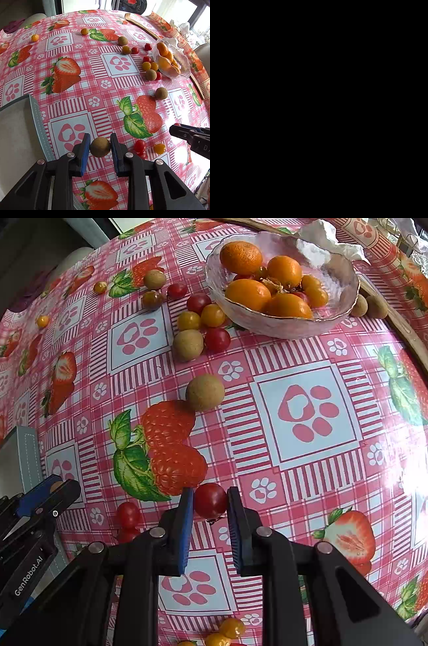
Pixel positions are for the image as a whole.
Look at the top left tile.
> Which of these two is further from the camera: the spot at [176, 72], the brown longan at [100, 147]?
spot at [176, 72]
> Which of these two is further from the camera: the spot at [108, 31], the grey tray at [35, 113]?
spot at [108, 31]
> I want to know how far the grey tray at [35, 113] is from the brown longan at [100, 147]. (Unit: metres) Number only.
0.104
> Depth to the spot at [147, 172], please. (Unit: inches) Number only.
2.4
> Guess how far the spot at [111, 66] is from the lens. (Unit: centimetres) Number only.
19.9
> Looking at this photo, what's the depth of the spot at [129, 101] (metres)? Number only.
0.179
